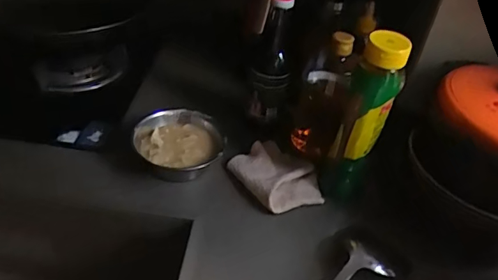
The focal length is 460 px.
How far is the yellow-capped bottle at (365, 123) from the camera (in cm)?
62.4
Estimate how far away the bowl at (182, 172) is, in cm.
69.0
